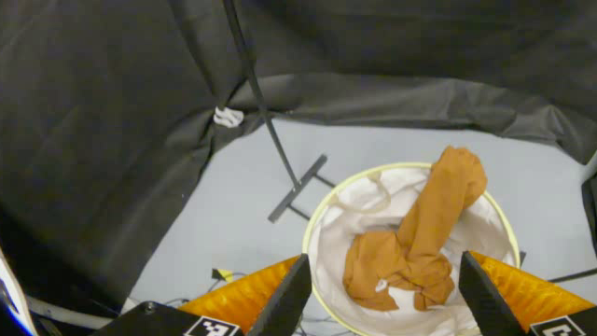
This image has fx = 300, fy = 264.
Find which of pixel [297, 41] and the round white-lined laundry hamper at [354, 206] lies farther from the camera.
pixel [297, 41]
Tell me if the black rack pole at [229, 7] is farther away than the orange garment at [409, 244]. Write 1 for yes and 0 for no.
0
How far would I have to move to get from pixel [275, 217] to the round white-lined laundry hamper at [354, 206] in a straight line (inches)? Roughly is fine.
18
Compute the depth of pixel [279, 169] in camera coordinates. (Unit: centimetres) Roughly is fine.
109
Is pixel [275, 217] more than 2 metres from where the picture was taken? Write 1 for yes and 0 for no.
0
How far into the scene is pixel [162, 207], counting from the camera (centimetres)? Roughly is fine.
104
